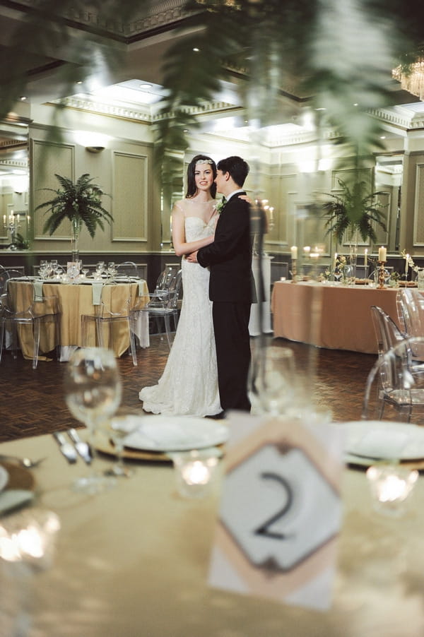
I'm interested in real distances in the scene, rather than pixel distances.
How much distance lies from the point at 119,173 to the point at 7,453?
1.71 feet

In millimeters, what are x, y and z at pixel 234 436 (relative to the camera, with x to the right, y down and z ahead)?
(26, 133, 710)

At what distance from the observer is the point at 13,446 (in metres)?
1.04

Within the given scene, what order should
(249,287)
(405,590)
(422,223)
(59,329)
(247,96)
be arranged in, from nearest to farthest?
1. (247,96)
2. (405,590)
3. (249,287)
4. (59,329)
5. (422,223)

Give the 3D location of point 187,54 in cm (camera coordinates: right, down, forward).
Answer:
(-2, -22, 51)

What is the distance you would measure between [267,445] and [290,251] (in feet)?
0.73

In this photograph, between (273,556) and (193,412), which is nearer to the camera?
(273,556)

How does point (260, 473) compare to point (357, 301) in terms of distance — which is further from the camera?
point (357, 301)

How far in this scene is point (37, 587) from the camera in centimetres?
63

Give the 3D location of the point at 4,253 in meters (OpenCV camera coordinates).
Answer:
(-2.46, -0.77, 7.46)

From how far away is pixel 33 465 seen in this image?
944mm

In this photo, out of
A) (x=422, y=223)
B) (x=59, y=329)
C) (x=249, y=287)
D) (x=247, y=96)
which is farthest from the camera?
(x=422, y=223)

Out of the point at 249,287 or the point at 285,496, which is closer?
the point at 285,496

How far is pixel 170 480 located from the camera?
0.90 m

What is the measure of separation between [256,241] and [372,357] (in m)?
6.08

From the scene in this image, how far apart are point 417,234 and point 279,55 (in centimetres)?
957

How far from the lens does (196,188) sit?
2.13 metres

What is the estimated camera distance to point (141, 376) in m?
5.44

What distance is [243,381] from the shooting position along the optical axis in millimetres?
3748

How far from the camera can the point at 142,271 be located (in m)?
9.66

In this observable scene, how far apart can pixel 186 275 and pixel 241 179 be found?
1103mm

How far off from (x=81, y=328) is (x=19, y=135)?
5.52 m

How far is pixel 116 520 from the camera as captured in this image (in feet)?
2.53
